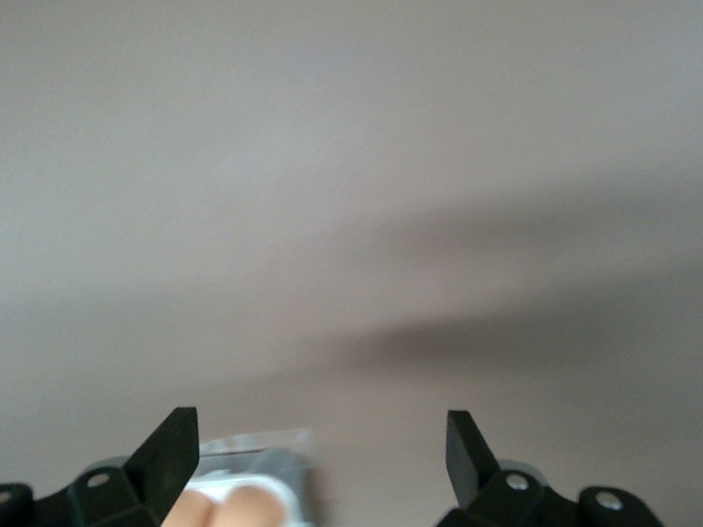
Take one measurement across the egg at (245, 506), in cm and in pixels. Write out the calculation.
Physical size ~ 3.9 cm
Edge pixels: (219, 506), (282, 506)
Size in the image = 282 - 219 = 63 px
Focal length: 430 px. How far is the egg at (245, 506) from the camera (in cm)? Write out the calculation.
Distance = focal length * physical size / size in the image = 430 * 3.9 / 63 = 26.6 cm
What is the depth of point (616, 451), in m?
0.262
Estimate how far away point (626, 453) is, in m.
0.262
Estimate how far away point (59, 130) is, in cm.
27.2
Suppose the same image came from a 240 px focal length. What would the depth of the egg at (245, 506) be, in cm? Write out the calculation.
Distance = focal length * physical size / size in the image = 240 * 3.9 / 63 = 14.9 cm
